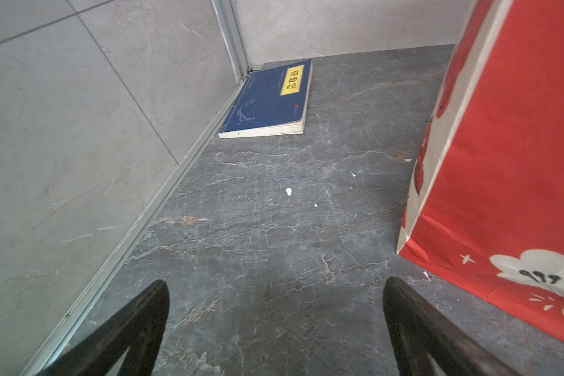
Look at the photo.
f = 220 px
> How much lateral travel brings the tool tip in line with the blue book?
left 0.7 cm
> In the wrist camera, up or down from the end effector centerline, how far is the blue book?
up 1.4 cm
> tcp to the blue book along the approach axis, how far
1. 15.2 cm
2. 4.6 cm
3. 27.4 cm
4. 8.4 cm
3.
